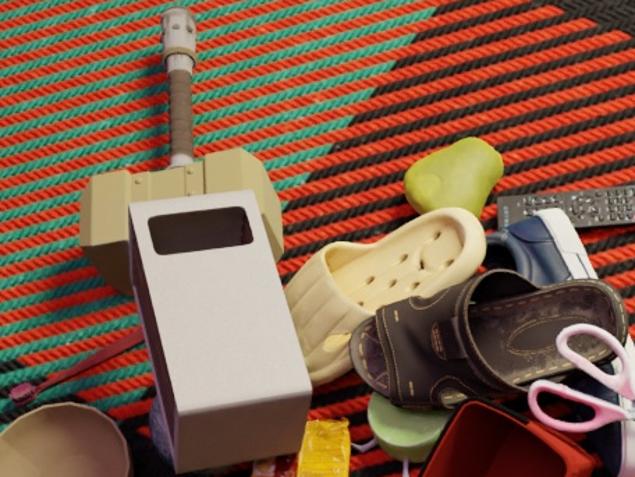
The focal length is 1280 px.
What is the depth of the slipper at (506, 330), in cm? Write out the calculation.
Opposite edges: (363, 380), (618, 295)
Real span across the line of sight ~ 23.4 cm
Span in the image = sqrt((618 - 363)**2 + (380 - 295)**2) = 269 px
Depth = focal length * real span / span in the image = 1280 * 23.4 / 269 = 111.3 cm
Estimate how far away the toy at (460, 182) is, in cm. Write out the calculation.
Opposite edges: (404, 176), (502, 176)
Real span across the line of sight ~ 10.0 cm
Span in the image = 502 - 404 = 98 px
Depth = focal length * real span / span in the image = 1280 * 10.0 / 98 = 130.6 cm
